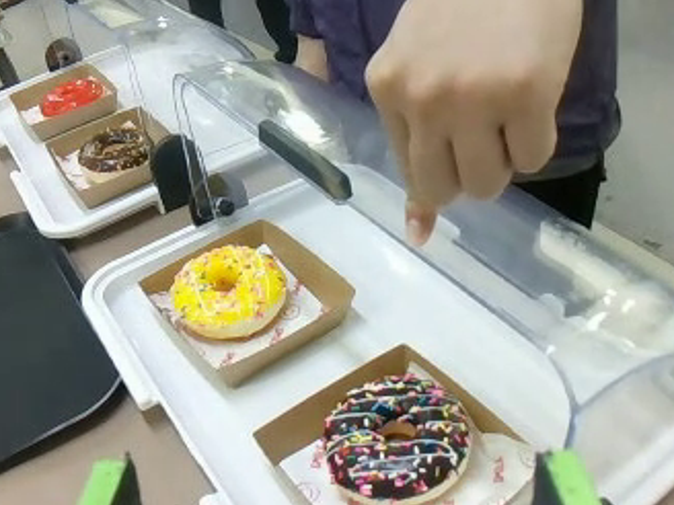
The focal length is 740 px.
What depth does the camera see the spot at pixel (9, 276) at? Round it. Roughly 70 centimeters from the viewpoint.
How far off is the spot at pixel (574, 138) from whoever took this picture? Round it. Around 70 centimeters.
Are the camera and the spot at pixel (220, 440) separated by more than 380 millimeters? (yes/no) Yes.
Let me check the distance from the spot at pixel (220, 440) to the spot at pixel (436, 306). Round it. My estimate is 20 centimeters.
